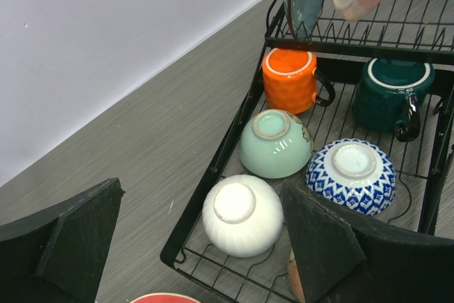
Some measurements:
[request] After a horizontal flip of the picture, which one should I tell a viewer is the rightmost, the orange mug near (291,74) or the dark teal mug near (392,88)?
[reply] the orange mug
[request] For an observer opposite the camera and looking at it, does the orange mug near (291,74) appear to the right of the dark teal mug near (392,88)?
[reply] yes
